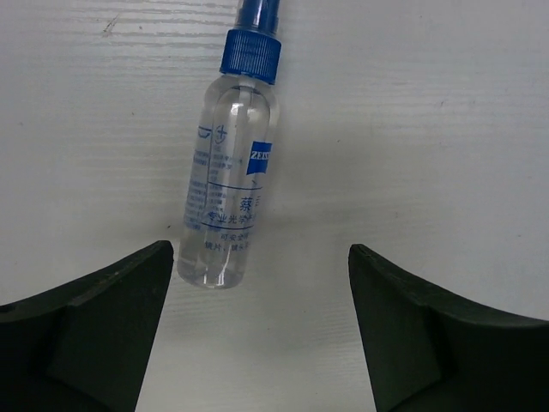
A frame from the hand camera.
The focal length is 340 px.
Identify whichever of pixel [438, 92] and pixel [153, 299] lies farther from the camera.
Answer:
Pixel [438, 92].
Identify whichever of pixel [246, 356] and pixel [135, 271] lies farther from the camera.
Answer:
Pixel [246, 356].
Identify whichever of pixel [38, 20] and pixel [60, 197] lies farther from the camera.
Answer:
Pixel [60, 197].
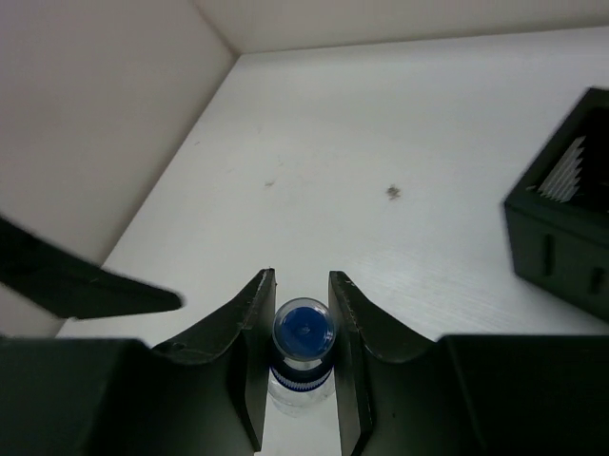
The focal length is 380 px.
Identify whichever of pixel [300, 264] and pixel [539, 199] lies farther from the camera.
Answer:
Pixel [300, 264].
Identify whichever of pixel [278, 336] and pixel [410, 236] lies farther from the camera.
Answer:
Pixel [410, 236].
Identify whichever of pixel [105, 73] and pixel [468, 236] lies farther from the camera.
Answer:
Pixel [105, 73].
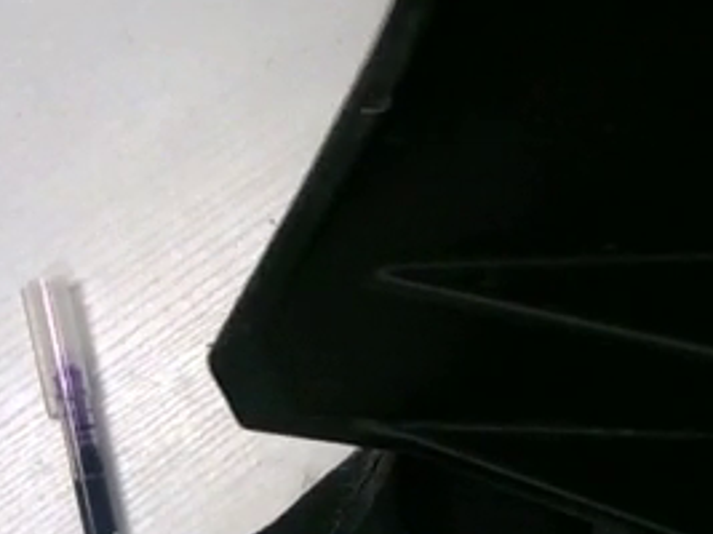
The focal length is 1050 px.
Identify whichever of pixel [412, 468] and pixel [540, 297] lies farther from the camera.
Answer:
Pixel [412, 468].
Identify whichever of pixel [188, 126] and pixel [463, 92] lies farther from the camera.
Answer:
Pixel [188, 126].
Identify whichever of pixel [471, 84] and pixel [116, 409] lies farther from the camera.
Answer:
Pixel [116, 409].
